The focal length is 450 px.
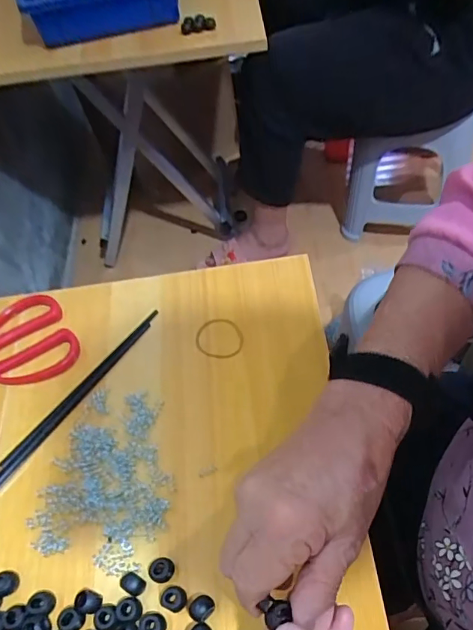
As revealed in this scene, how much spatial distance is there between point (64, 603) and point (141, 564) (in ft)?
0.20

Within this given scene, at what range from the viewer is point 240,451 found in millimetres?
359

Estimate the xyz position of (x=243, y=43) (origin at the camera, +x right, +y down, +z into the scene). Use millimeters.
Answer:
(26, -406, 913)

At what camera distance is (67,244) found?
1.45 metres

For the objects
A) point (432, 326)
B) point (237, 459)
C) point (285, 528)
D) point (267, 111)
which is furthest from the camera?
point (267, 111)

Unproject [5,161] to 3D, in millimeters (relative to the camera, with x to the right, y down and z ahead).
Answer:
(-673, -394, 1677)

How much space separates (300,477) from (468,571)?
173 millimetres

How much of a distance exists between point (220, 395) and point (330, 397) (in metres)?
0.16

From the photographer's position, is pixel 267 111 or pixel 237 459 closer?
pixel 237 459

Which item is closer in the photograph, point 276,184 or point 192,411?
point 192,411

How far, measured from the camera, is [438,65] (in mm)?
957

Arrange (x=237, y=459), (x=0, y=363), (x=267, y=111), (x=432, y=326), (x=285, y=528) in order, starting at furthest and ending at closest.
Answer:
(x=267, y=111)
(x=0, y=363)
(x=237, y=459)
(x=432, y=326)
(x=285, y=528)

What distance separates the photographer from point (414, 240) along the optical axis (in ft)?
1.04

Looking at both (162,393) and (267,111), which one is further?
(267,111)

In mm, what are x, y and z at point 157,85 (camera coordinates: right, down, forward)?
(-174, -509, 1375)

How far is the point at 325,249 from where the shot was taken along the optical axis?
1.29 metres

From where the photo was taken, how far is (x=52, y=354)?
1.542 feet

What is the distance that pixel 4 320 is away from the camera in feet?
1.63

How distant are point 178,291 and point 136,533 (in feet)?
0.85

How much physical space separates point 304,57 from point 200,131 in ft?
1.79

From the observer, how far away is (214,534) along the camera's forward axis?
314 millimetres

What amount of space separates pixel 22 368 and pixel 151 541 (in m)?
0.23

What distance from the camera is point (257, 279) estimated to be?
1.632ft
